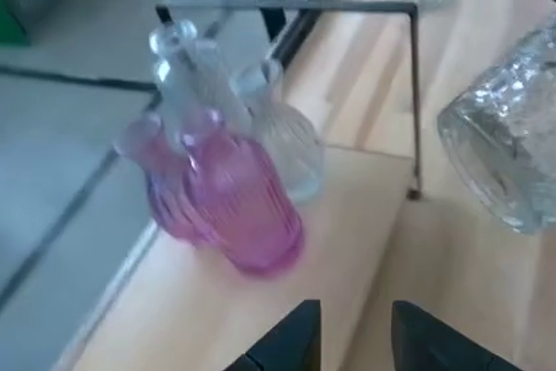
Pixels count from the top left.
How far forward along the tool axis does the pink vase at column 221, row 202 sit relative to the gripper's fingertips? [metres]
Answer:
That'd be 0.169 metres.
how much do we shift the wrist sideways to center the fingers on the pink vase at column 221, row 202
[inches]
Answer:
Something like 2.9 inches to the left.
